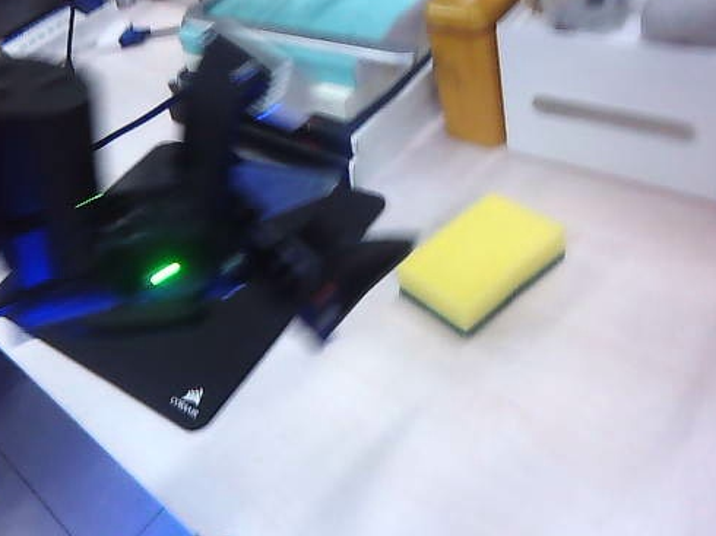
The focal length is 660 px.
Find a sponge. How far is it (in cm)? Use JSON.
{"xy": [499, 246], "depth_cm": 47.3}
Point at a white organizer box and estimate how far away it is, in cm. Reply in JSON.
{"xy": [618, 104], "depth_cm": 47.5}
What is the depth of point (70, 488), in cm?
142.0
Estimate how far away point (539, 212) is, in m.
0.525
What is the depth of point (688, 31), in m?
0.405
